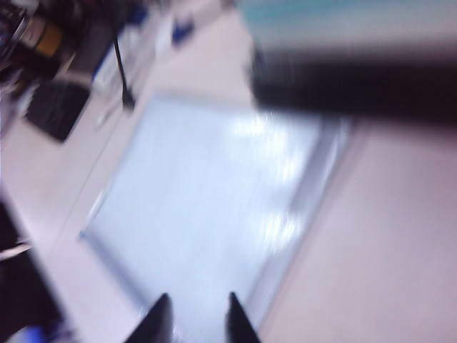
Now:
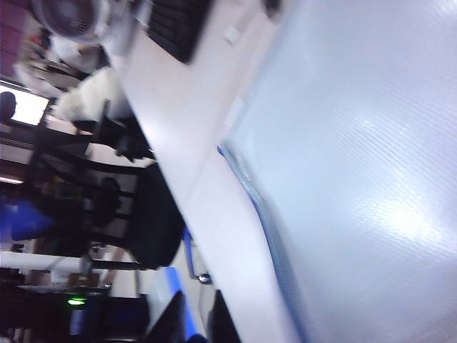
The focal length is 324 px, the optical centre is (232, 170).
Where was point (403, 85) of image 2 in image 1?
[191, 149]
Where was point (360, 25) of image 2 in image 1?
[174, 117]
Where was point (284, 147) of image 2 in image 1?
[129, 197]
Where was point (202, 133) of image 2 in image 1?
[68, 199]
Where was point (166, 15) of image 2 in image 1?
[44, 105]
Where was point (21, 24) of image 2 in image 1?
out of view
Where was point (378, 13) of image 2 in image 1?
[183, 110]
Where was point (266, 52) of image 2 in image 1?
[122, 134]
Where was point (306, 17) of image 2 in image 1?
[147, 111]
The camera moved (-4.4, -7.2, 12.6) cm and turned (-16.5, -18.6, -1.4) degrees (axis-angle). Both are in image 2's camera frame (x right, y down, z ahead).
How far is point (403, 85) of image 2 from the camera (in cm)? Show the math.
In image 1: (191, 149)
Lens distortion: small
With the camera's turn undone = (191, 149) rotated by (16.5, 18.6, 1.4) degrees = (301, 49)
Disparity in x = 301 − 403 = -102 px
Pixels from centre = 301 − 232 = 69 px
Depth = (focal length × move right − pixels from centre × move ahead) ÷ disparity = (324 × (-4.4) − 69 × 12.6) ÷ (-102) = (-1425.6 − 869.4) ÷ (-102) = -2295 ÷ (-102) = 22.5 cm
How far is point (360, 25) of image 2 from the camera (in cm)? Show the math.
In image 1: (174, 117)
Lens distortion: small
With the camera's turn undone = (174, 117) rotated by (16.5, 18.6, 1.4) degrees = (283, 13)
Disparity in x = 283 − 360 = -77 px
Pixels from centre = 283 − 232 = 51 px
Depth = (focal length × move right − pixels from centre × move ahead) ÷ disparity = (324 × (-4.4) − 51 × 12.6) ÷ (-77) = (-1425.6 − 642.6) ÷ (-77) = -2068.2 ÷ (-77) = 26.9 cm
